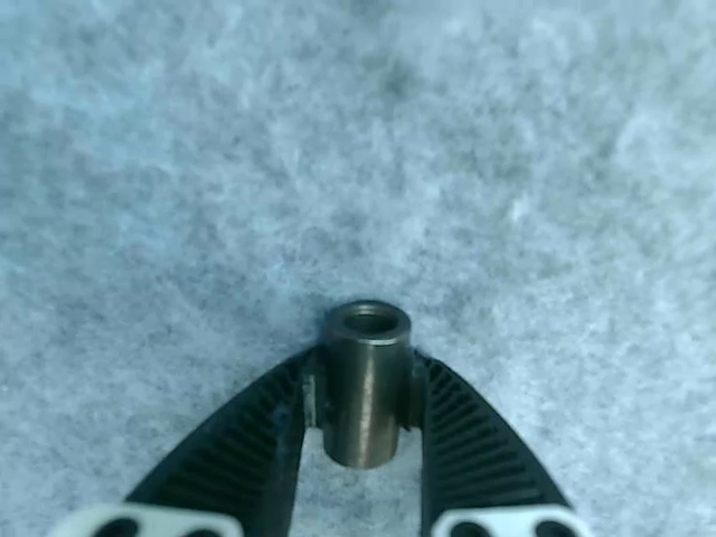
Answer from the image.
I want to know how far the short dark metal cylindrical sleeve is from the camera. Use centimetres. Format: JSON
Answer:
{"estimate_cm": 10.5}
In the real world, how long is the short dark metal cylindrical sleeve? Use centimetres. Format: JSON
Answer:
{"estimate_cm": 3.8}
I'm curious how wide the short dark metal cylindrical sleeve is. Use centimetres. Format: JSON
Answer:
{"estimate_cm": 1.7}
